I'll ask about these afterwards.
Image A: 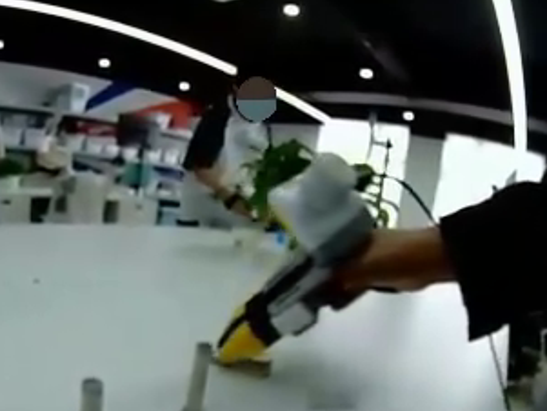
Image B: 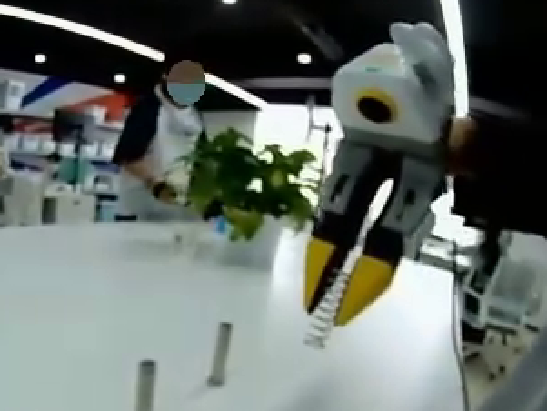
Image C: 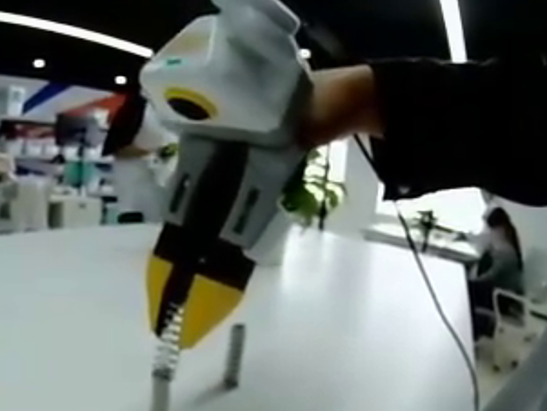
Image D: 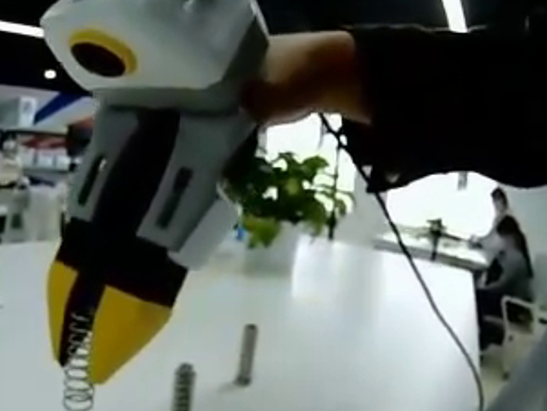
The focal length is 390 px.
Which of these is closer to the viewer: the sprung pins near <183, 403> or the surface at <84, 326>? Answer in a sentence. For the sprung pins near <183, 403> versus the surface at <84, 326>, closer to the camera is the surface at <84, 326>.
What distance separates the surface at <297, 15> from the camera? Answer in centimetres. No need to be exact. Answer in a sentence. The camera sees the surface at <297, 15> at a depth of 363 centimeters.
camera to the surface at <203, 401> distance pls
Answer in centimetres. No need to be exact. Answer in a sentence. The z-distance from the camera to the surface at <203, 401> is 29 centimeters.
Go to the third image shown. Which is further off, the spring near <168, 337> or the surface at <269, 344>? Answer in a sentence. Of the spring near <168, 337> and the surface at <269, 344>, the one farther from the camera is the surface at <269, 344>.
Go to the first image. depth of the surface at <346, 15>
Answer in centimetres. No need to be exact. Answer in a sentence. Along the camera's viewing axis, the surface at <346, 15> is 341 centimeters out.
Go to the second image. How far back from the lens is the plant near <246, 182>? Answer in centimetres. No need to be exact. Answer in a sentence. In camera coordinates, the plant near <246, 182> has a depth of 92 centimeters.
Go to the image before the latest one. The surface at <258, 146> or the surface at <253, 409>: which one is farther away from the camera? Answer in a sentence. Comparing the surface at <253, 409> and the surface at <258, 146>, the more distant object is the surface at <253, 409>.
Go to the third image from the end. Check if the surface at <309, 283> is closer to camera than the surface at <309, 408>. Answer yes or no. yes
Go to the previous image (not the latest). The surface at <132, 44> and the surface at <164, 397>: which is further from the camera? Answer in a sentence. Given the surface at <132, 44> and the surface at <164, 397>, the farther one from the lens is the surface at <132, 44>.
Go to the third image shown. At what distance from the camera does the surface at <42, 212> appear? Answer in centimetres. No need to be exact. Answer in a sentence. From where the picture was taken, the surface at <42, 212> is about 254 centimeters away.
